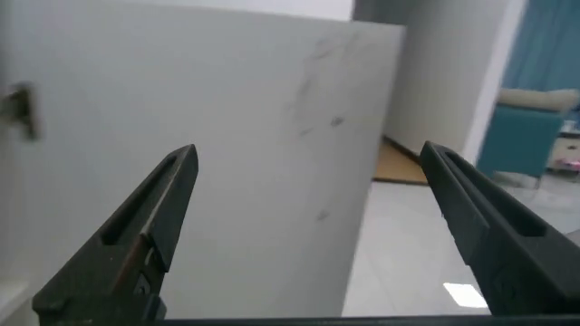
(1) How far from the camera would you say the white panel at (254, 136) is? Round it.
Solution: 39 cm.
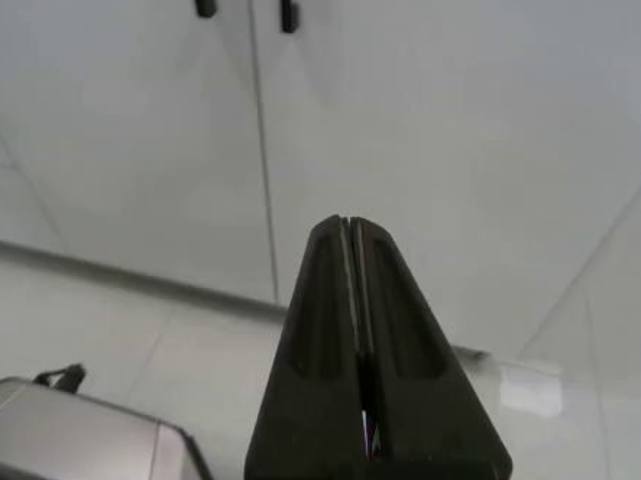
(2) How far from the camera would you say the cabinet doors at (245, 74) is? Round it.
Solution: 49 cm.
